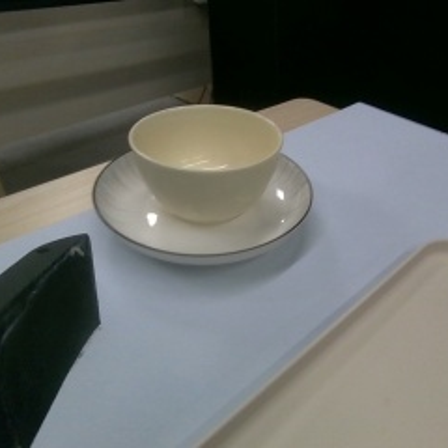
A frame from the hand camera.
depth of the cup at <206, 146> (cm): 37
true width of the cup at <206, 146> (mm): 101
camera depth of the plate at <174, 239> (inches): 13
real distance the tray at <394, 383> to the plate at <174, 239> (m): 0.18
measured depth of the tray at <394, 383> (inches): 9
